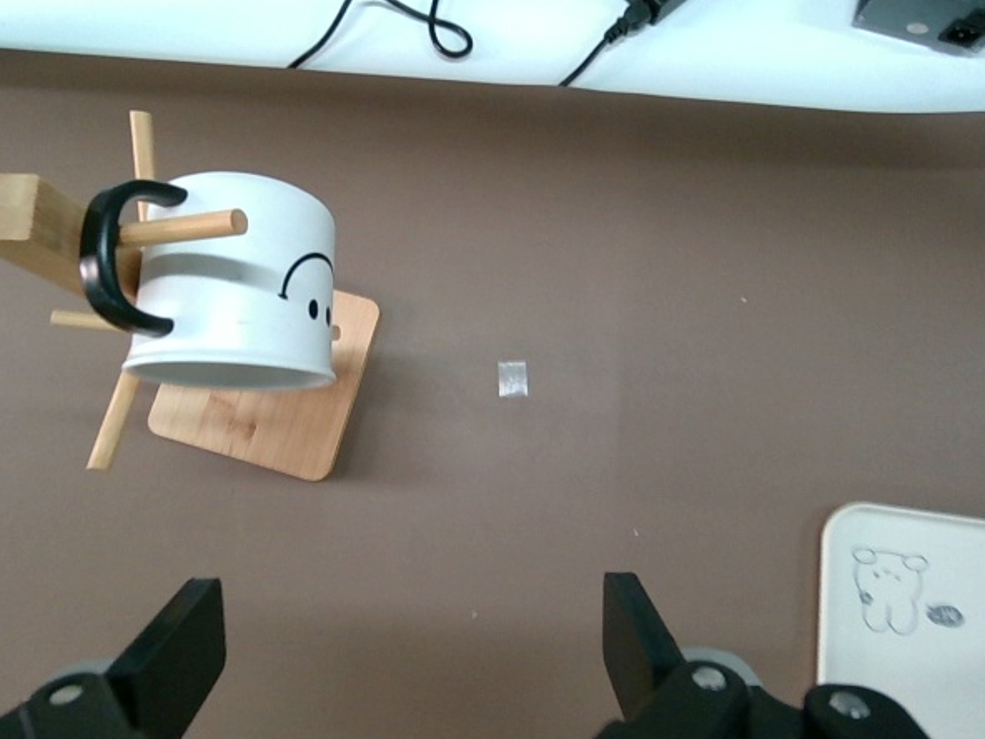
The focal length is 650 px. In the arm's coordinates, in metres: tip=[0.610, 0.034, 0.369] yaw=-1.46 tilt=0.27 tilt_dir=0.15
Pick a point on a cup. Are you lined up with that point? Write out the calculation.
Cup: at (237, 282)
Spot straight below the gripper: (453, 506)
Gap right in the picture ≈ -0.082 m
Gap up in the picture ≈ 0.110 m
Picture right, in the arm's axes = (cos(yaw), sin(yaw)) = (cos(-1.46), sin(-1.46)) = (0.111, -0.994)
Picture up, in the arm's axes = (-sin(yaw), cos(yaw)) = (0.994, 0.111)
Move = gap right × picture right + gap up × picture up = -0.082 × (0.111, -0.994) + 0.110 × (0.994, 0.111) = (0.100, 0.094) m
Target = tip + move = (0.610, 0.034) + (0.100, 0.094) = (0.710, 0.128) m
Distance to move = √(0.100² + 0.094²) = 0.137 m
Lined up (within 0.02 m)? 0.137 ≥ 0.02, so no
